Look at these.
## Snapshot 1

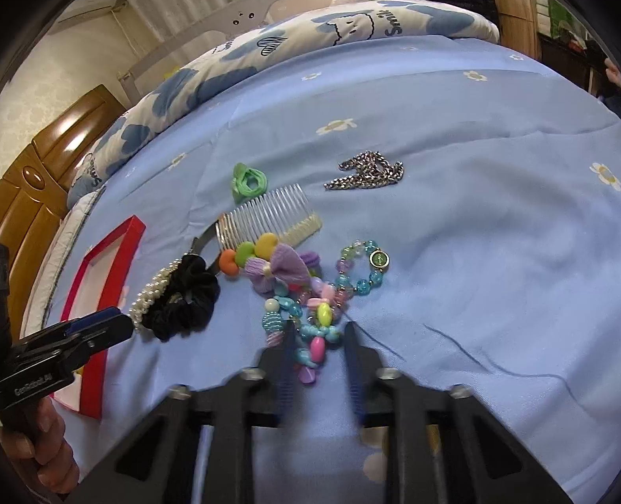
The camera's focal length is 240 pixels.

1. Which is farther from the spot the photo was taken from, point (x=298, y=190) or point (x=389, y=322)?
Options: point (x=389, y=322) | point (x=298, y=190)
point (x=298, y=190)
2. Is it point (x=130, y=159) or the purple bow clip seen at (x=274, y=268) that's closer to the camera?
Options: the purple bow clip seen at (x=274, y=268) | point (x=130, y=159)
the purple bow clip seen at (x=274, y=268)
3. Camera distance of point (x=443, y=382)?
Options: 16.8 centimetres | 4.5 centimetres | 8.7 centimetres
8.7 centimetres
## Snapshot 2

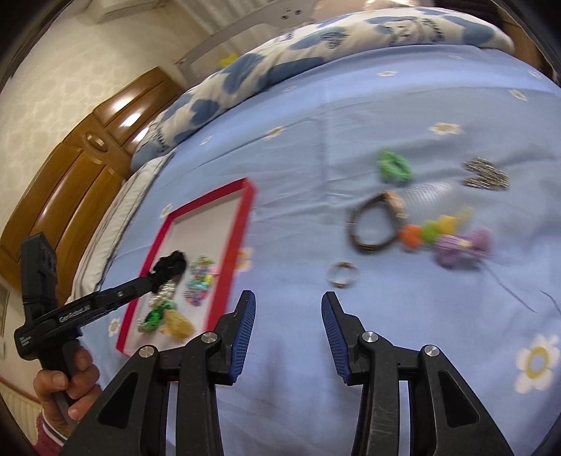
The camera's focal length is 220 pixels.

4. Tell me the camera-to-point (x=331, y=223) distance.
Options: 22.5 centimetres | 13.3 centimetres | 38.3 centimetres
22.5 centimetres
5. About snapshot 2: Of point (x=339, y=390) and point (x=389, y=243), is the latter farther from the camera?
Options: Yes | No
Yes
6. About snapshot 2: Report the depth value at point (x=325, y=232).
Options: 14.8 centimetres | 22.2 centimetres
22.2 centimetres
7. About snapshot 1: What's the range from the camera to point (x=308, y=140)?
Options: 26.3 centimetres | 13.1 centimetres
26.3 centimetres
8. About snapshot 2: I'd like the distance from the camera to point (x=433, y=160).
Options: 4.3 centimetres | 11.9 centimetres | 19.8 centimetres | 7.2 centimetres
19.8 centimetres
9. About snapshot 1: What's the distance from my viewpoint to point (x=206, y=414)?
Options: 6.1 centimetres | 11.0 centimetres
6.1 centimetres
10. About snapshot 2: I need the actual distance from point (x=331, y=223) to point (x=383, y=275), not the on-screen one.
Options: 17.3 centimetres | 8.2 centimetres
8.2 centimetres
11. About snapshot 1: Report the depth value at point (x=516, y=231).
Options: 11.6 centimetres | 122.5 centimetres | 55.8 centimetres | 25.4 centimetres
11.6 centimetres
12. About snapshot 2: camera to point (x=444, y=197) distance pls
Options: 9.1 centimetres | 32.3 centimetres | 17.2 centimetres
17.2 centimetres
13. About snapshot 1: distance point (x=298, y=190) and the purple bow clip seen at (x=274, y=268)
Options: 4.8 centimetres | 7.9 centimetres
7.9 centimetres
